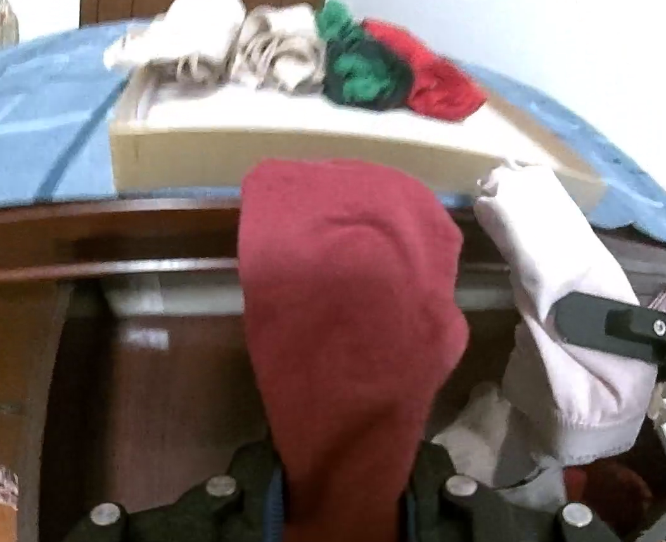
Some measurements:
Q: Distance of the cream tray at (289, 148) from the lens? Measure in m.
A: 0.174 meters
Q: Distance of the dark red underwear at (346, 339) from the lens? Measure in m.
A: 0.088 meters
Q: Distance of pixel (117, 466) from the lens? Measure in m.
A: 0.213 meters
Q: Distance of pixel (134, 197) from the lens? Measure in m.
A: 0.167 meters
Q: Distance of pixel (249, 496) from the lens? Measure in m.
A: 0.072 meters
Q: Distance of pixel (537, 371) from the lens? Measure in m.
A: 0.147 meters
